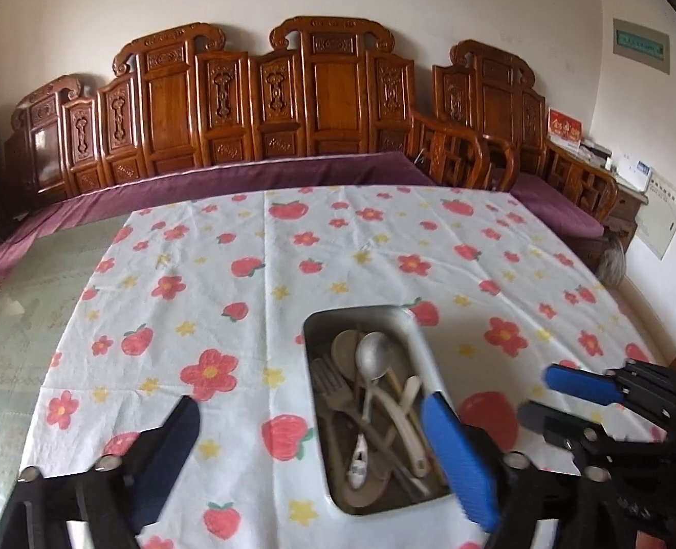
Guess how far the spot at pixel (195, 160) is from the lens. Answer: 119.9 centimeters
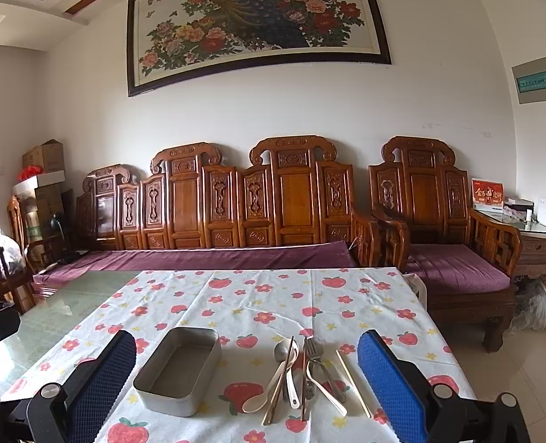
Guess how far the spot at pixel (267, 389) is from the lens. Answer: 43.2 centimeters
